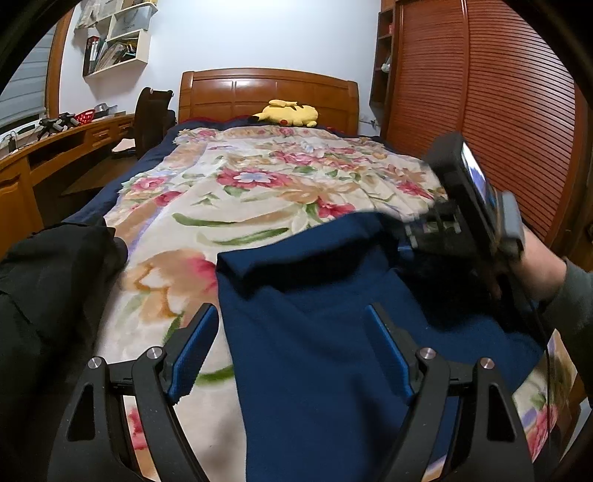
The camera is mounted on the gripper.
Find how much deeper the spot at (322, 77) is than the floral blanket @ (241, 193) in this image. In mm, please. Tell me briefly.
Roughly 914 millimetres.
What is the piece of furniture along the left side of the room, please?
A wooden desk
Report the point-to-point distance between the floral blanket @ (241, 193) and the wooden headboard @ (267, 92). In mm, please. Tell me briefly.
It comes to 1339 millimetres.
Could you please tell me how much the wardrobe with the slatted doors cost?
I'm sorry, but the photo doesn't show what the wardrobe cost, so I can't tell.
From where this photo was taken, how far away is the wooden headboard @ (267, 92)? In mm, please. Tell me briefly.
1360 millimetres.
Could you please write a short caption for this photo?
A gripper reaches toward dark blue fabric laid out in a bedroom, with another handheld device at the right.
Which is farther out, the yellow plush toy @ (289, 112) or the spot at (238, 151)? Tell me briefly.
That would be the yellow plush toy @ (289, 112).
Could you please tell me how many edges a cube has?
A cube has twelve edges.
